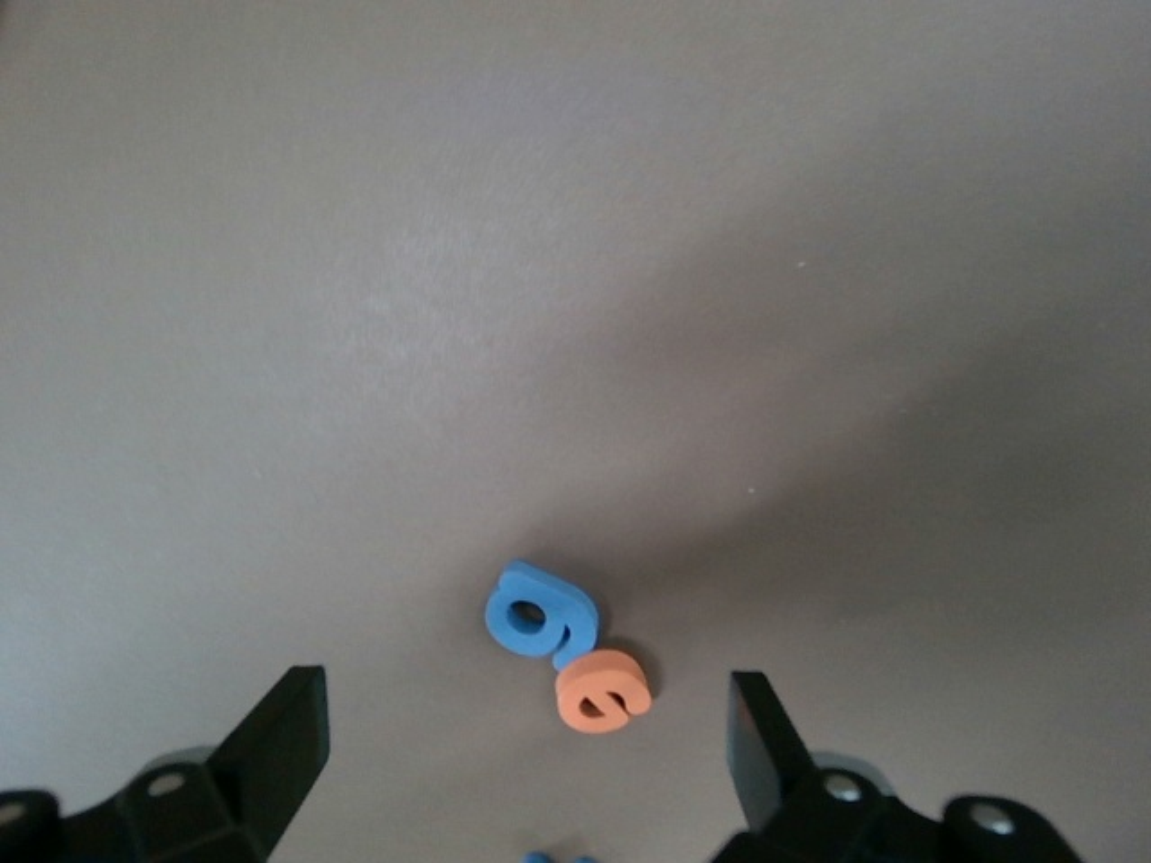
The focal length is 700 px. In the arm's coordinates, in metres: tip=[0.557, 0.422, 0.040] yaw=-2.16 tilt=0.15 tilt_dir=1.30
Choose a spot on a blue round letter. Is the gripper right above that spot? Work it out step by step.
Blue round letter: at (542, 613)
Where the gripper would land: (558, 624)
Gap right in the picture ≈ -0.006 m
Gap up in the picture ≈ 0.000 m
Picture right, in the arm's axes = (cos(yaw), sin(yaw)) = (cos(-2.16), sin(-2.16)) = (-0.556, -0.831)
Picture up, in the arm's axes = (-sin(yaw), cos(yaw)) = (0.831, -0.556)
Move = gap right * picture right + gap up * picture up = -0.006 * (-0.556, -0.831) + 0.000 * (0.831, -0.556) = (0.003, 0.005) m
Target = tip + move = (0.557, 0.422) + (0.003, 0.005) = (0.560, 0.427) m
Distance to move = sqrt(0.003^2 + 0.005^2) = 0.006 m
Lined up (within 0.02 m)? 0.006 < 0.02, so yes
